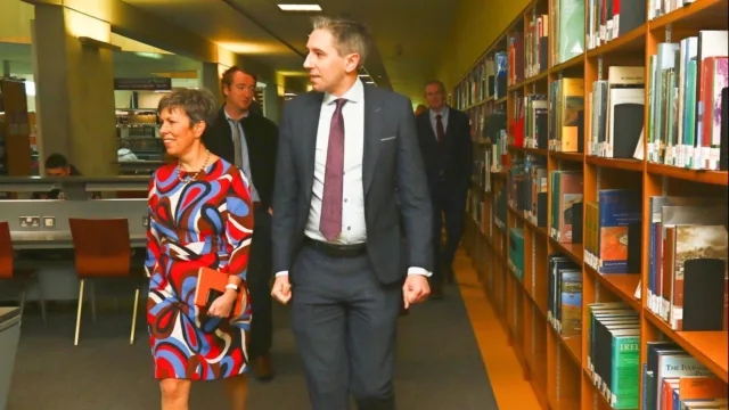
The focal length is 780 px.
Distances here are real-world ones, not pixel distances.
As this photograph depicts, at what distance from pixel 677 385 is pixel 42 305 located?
4948 mm

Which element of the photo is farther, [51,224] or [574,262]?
[51,224]

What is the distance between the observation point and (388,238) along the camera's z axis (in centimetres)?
255

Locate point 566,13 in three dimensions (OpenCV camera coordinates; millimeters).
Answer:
(843, -800, 3248)

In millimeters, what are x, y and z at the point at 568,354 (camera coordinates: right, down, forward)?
(915, 670, 3486)

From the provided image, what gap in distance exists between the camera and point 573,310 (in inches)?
129

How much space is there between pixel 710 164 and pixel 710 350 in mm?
417

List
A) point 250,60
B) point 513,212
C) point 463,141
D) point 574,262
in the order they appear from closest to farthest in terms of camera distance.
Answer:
1. point 574,262
2. point 513,212
3. point 463,141
4. point 250,60

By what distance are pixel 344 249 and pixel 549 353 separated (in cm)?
155

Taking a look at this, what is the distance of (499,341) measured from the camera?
517 centimetres

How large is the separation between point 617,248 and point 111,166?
8.77m

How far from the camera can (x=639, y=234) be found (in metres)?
2.51

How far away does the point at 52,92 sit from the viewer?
9.24 meters

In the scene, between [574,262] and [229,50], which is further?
[229,50]

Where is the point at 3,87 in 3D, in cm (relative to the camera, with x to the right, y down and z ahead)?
(-492, -161, 1063)

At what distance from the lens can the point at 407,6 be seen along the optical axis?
427 inches

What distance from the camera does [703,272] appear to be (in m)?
1.90

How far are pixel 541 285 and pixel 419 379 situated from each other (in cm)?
87

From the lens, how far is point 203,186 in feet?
9.25

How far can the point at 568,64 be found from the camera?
317 centimetres

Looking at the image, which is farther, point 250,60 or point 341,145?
point 250,60

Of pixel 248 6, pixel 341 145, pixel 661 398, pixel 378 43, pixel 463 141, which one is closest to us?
pixel 661 398

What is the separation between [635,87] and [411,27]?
10.9 metres
